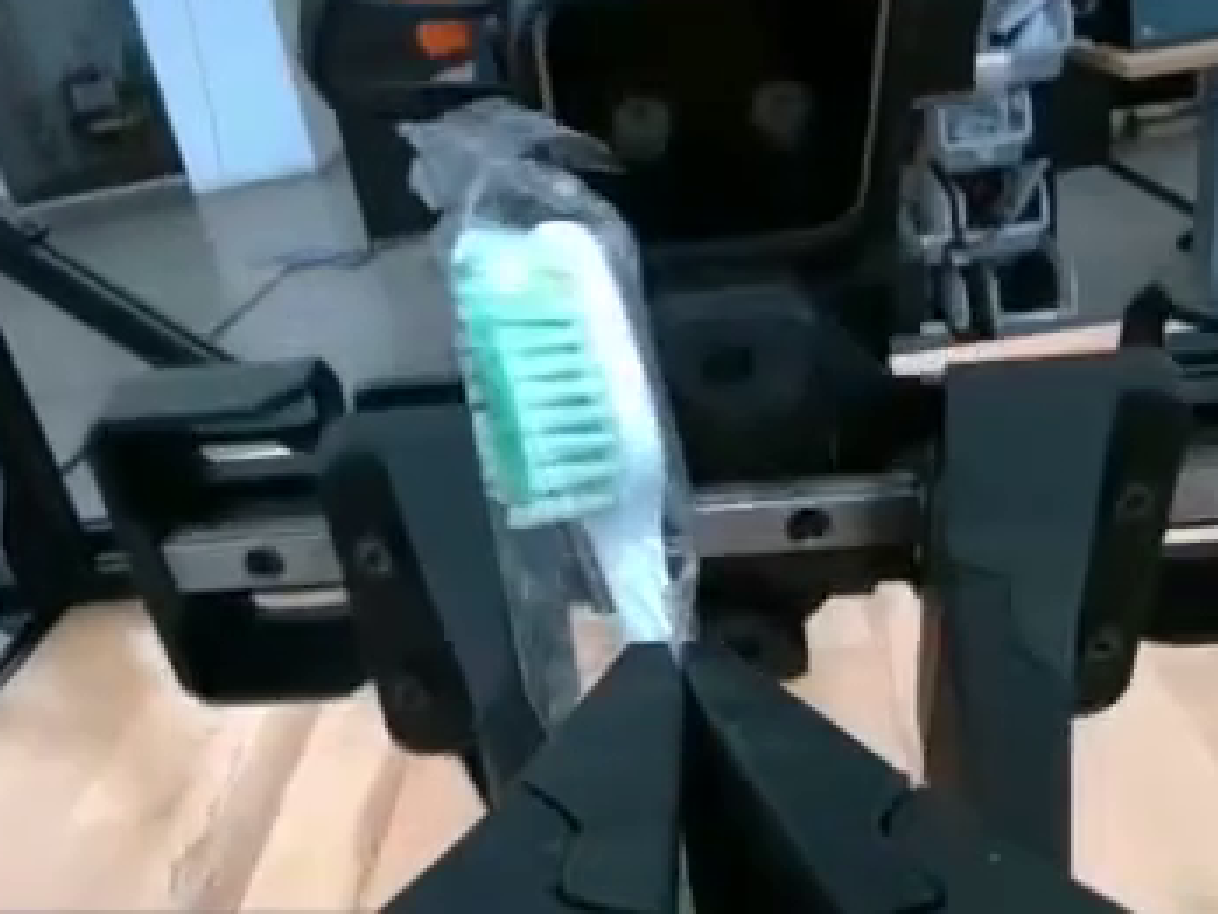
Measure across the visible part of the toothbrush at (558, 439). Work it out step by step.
Real span ≈ 2.0 cm
Edge pixels: (480, 455), (658, 420)
Span in the image = √((658 - 480)² + (455 - 420)²) = 181 px
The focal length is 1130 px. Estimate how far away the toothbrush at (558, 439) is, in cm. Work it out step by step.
Distance = focal length · real span / span in the image = 1130 · 2.0 / 181 = 12.5 cm
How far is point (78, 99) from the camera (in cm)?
448.8
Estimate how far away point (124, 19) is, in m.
4.434
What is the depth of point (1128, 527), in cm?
13.9
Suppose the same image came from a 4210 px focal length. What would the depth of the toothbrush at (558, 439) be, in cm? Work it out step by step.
Distance = focal length · real span / span in the image = 4210 · 2.0 / 181 = 46.5 cm
